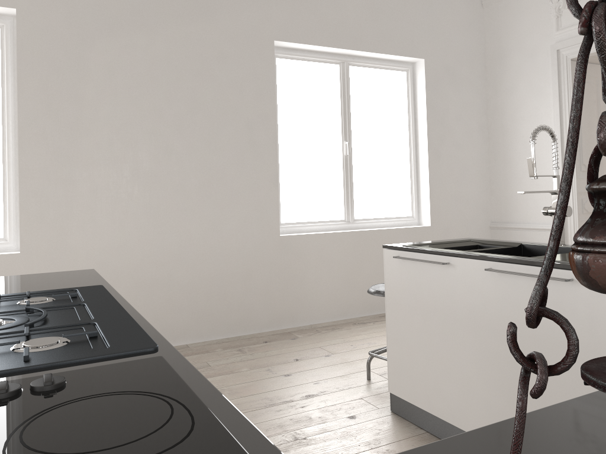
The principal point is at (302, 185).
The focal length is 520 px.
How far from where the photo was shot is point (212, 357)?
3843 mm

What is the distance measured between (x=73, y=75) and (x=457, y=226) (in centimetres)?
402

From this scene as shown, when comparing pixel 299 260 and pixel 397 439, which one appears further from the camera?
pixel 299 260

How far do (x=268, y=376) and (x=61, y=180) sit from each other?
2.09 meters

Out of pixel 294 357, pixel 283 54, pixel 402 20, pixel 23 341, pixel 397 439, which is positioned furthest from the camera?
pixel 402 20

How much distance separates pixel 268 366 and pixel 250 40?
2745 mm

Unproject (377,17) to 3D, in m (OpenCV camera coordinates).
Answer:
(0.76, -1.70, 5.28)

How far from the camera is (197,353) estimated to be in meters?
3.96

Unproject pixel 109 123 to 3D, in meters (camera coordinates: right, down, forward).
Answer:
(-1.50, -0.48, 4.06)

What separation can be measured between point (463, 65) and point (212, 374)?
421cm

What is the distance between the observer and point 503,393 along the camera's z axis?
2113 millimetres

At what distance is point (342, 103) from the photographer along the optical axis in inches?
207

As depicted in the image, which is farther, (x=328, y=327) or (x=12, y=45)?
(x=328, y=327)

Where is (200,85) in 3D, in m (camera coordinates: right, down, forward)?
(-0.86, -0.84, 4.40)

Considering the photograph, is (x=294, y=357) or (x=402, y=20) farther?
(x=402, y=20)

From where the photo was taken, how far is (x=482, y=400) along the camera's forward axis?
2.21m

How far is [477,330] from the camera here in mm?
2228

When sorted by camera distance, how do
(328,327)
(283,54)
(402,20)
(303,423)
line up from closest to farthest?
(303,423), (328,327), (283,54), (402,20)

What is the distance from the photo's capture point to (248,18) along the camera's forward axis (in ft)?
15.2

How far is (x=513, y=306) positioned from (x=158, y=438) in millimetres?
1804

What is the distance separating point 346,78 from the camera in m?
5.27

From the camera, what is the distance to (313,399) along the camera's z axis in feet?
9.81

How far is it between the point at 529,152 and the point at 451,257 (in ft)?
11.8
